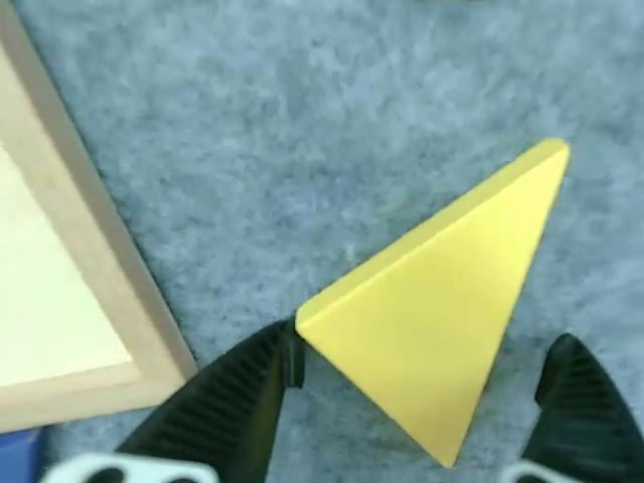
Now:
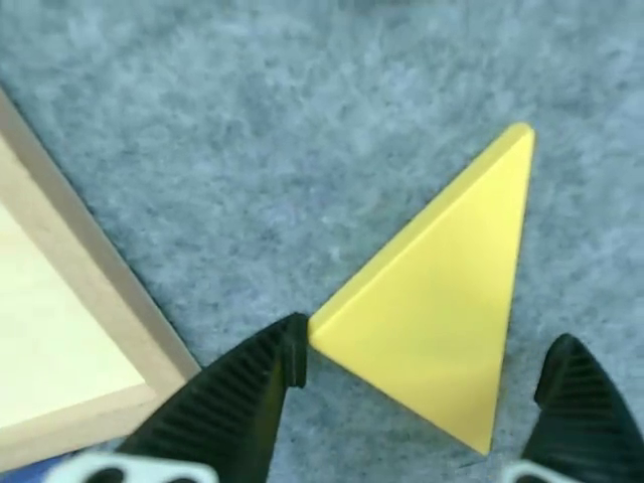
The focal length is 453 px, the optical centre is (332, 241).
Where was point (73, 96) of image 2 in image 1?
[101, 46]
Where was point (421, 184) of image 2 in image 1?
[448, 190]
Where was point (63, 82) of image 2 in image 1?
[91, 29]
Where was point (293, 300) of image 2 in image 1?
[299, 295]
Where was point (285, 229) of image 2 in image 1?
[303, 218]
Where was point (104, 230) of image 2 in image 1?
[111, 197]
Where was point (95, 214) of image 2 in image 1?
[104, 178]
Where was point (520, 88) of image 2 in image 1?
[566, 104]
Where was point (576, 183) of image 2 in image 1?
[600, 210]
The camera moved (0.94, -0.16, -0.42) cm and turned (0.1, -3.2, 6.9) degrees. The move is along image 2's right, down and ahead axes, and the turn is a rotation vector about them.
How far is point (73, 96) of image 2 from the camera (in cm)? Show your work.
Same point in image 1: (101, 46)
Lens distortion: small
Without the rotation = (101, 46) rotated by (-0.1, 3.2, -6.9) degrees = (111, 79)
Parallax in x = 111 - 73 = 38 px
Pixels from centre = 111 - 332 = -221 px
Depth = (focal length * move right - pixels from centre * move ahead) / parallax = (453 * 0.94 - (-221) * (-0.42)) / 38 = (425.82 - 92.82) / 38 = 333 / 38 = 8.8 cm
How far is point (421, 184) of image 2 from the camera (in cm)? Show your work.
Same point in image 1: (448, 190)
Lens distortion: small
Without the rotation = (448, 190) rotated by (-0.1, 3.2, -6.9) degrees = (468, 175)
Parallax in x = 468 - 421 = 47 px
Pixels from centre = 468 - 332 = 136 px
Depth = (focal length * move right - pixels from centre * move ahead) / parallax = (453 * 0.94 - 136 * (-0.42)) / 47 = (425.82 - (-57.12)) / 47 = 482.94 / 47 = 10.3 cm
